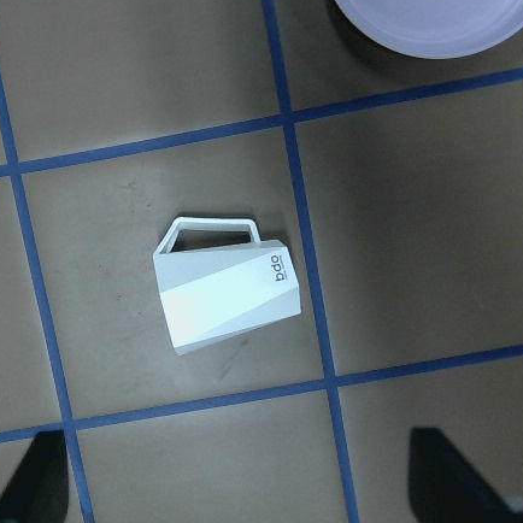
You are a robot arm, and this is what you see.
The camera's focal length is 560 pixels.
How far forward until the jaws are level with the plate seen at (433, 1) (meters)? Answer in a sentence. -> Only counting the approach direction, the plate seen at (433, 1) is forward of the fingertip plane by 0.326 m.
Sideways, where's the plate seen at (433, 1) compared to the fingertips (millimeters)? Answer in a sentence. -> The left/right displacement of the plate seen at (433, 1) relative to the tool tip is 184 mm to the right.
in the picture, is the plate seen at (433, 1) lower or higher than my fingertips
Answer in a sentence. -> The plate seen at (433, 1) is higher in the picture.
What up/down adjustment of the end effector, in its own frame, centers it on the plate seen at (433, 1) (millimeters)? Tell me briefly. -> It's 219 mm up in the gripper's frame.
